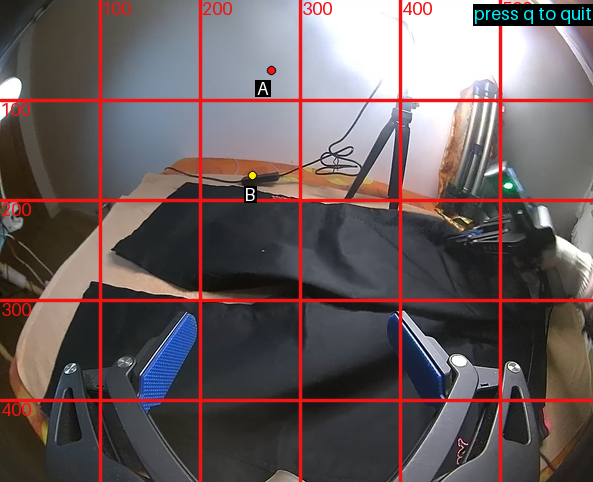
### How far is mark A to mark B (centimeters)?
Roughly 21.8 cm in a straight line.

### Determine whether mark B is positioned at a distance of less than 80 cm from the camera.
yes

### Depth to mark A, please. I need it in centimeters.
34.1 cm or so.

